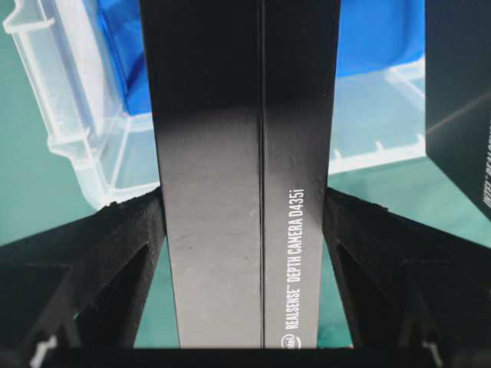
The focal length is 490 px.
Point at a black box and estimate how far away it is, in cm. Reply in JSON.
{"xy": [241, 69], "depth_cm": 13.2}
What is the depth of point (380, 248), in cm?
10.8
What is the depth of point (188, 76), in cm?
13.2
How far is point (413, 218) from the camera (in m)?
0.578
